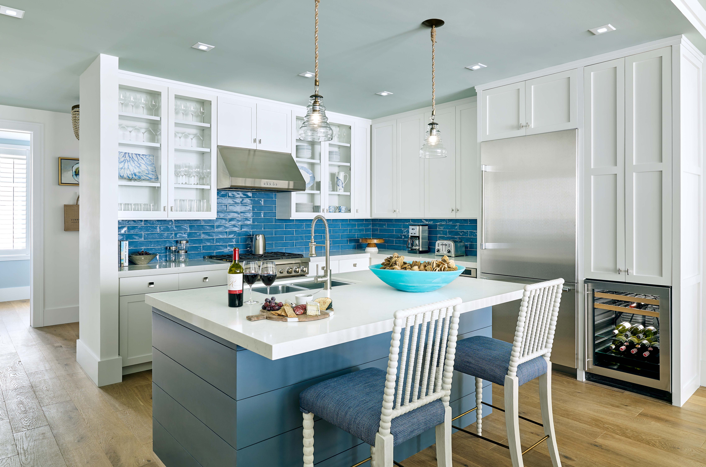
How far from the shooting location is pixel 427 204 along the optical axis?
5.07 m

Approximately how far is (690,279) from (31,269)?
22.5 ft

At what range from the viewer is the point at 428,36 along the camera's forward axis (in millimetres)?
3055

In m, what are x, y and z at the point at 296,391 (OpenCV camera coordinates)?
(-0.25, 0.69, 1.92)

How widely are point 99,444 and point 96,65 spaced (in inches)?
110

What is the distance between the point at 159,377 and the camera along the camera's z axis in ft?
7.72

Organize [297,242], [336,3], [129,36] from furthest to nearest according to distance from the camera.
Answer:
1. [297,242]
2. [129,36]
3. [336,3]

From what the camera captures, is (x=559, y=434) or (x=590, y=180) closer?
(x=559, y=434)

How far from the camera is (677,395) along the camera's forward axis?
10.2 feet

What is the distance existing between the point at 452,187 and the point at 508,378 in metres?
3.00

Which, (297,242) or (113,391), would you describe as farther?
(297,242)

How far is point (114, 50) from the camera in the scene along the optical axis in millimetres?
3316

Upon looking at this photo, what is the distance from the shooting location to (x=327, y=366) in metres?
2.04

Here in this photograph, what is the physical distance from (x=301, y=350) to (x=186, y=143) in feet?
11.1

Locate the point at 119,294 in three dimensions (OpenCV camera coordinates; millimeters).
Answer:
(-1905, 502, 3580)

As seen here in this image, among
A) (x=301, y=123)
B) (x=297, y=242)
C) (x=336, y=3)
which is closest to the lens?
(x=336, y=3)

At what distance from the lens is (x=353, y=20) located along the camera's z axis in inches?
110

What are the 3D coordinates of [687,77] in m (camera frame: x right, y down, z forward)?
(2.45, -1.14, 3.21)

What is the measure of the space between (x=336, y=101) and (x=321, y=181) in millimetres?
968

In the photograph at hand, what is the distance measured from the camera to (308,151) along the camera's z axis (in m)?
5.15

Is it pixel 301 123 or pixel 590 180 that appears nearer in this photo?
pixel 590 180

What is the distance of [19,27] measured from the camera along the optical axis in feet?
9.55

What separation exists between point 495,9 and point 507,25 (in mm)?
269
